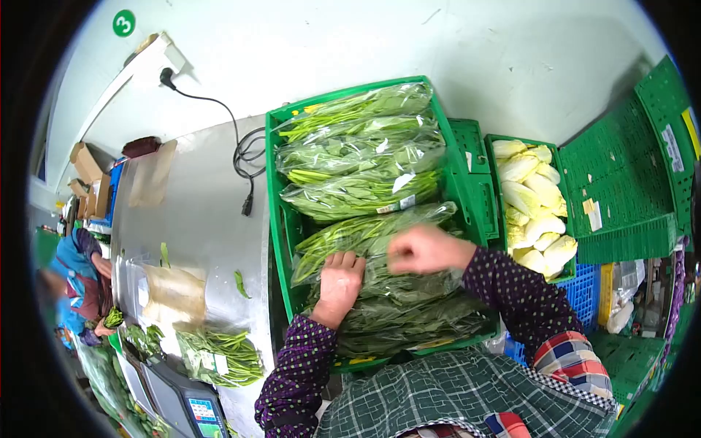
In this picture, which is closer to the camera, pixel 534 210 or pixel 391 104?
pixel 391 104

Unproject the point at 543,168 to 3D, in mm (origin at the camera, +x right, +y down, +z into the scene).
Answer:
(735, -184, 723)

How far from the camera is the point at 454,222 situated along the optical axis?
50.6 cm

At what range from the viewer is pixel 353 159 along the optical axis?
461mm

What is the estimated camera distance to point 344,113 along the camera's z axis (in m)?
0.484

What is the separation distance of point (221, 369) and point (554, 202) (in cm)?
125.0

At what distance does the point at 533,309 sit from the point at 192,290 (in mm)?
860

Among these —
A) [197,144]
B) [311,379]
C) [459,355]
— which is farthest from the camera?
[197,144]

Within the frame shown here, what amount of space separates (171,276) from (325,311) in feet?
2.041

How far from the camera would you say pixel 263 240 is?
502 millimetres

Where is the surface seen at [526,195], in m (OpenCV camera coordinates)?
(0.567, -0.061, 0.665)

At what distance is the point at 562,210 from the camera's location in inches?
27.67

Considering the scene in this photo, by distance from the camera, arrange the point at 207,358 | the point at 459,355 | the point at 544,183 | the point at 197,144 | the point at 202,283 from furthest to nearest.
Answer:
the point at 544,183 → the point at 197,144 → the point at 202,283 → the point at 207,358 → the point at 459,355

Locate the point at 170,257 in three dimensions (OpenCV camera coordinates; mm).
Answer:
(-709, 160, 549)

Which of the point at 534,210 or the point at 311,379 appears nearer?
the point at 311,379

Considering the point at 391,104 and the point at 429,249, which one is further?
the point at 391,104

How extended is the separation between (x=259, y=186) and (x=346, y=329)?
439 mm

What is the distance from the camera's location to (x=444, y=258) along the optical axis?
1.070 feet

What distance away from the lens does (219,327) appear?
1.569 feet

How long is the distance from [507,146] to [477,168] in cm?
28.3

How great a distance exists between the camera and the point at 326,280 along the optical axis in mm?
373

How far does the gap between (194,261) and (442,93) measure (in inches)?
36.33

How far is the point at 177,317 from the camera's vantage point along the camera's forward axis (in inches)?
18.17
